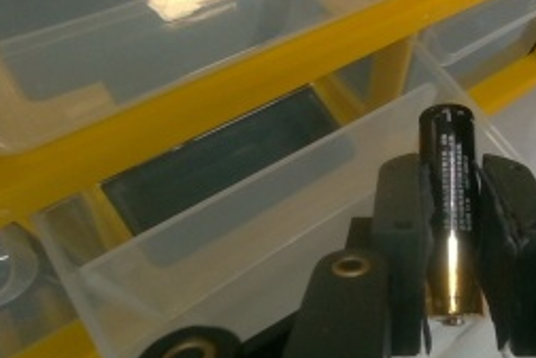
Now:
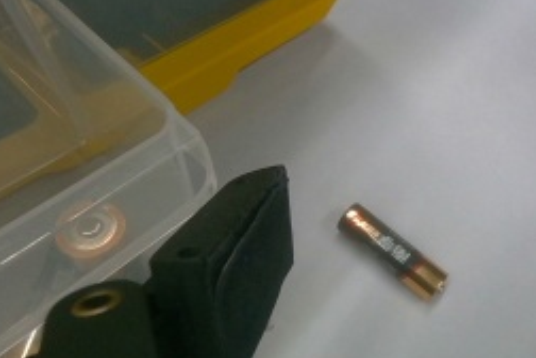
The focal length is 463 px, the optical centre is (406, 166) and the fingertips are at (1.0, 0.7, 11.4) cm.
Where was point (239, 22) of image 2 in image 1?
[489, 84]
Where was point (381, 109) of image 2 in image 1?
out of view
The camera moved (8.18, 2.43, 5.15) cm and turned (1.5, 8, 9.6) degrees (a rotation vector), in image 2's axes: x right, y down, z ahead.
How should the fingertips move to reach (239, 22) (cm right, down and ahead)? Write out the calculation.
Same point in image 1: (489, 84)
Lens distortion: small
Without the rotation = (489, 84) rotated by (-1.5, -8, -9.6) degrees = (410, 90)
Parallax in x = 410 − 239 = 171 px
Pixels from centre = 410 − 406 = 4 px
Depth = (focal length × move right − pixels from centre × move ahead) / parallax = (463 × 8.18 − 4 × 5.15) / 171 = (3787.34 − 20.6) / 171 = 3766.74 / 171 = 22.0 cm
Right of the camera = (x − centre x) × depth / focal length = (239 − 406) × 22.0 / 463 = -7.9 cm
Down from the camera = (y − centre y) × depth / focal length = (22 − 166) × 22.0 / 463 = -6.8 cm
From the fingertips = (right, down, depth) − fingertips = (-7.9, -6.8, 22.0) − (1.0, 0.7, 11.4) = (-8.9, -7.5, 10.6) cm
Would closing now pinch that exact spot? no
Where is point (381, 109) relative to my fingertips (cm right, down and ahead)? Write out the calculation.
Same point in image 1: out of view, so can't triangulate
Depth ≈ 24.2 cm
Right of the camera = (x − centre x) × depth / focal length = (381 − 406) × 24.2 / 463 = -1.3 cm
Down from the camera = (y − centre y) × depth / focal length = (109 − 166) × 24.2 / 463 = -3.0 cm
From the fingertips = (right, down, depth) − fingertips = (-1.3, -3.0, 24.2) − (1.0, 0.7, 11.4) = (-2.3, -3.7, 12.8) cm
Would closing now pinch that exact spot? no
